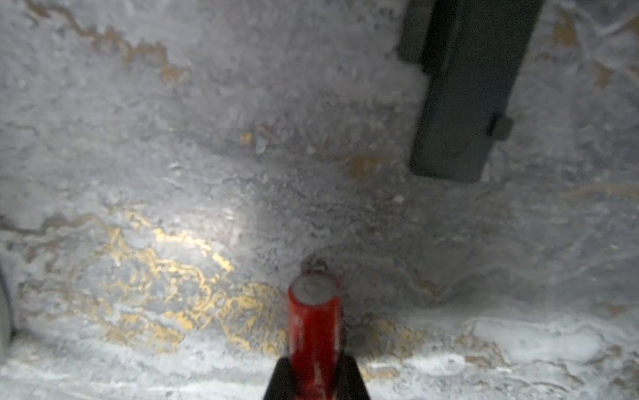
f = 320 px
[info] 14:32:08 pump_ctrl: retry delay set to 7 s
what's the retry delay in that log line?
7 s
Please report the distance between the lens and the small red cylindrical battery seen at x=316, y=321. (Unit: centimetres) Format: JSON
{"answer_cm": 8.3}
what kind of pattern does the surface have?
grey marbling with gold-coloured veins
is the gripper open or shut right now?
it's mostly closed, with its tips around the red object.
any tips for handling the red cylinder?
grip it gently by the sides
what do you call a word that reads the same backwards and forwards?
it's called a palindrome.
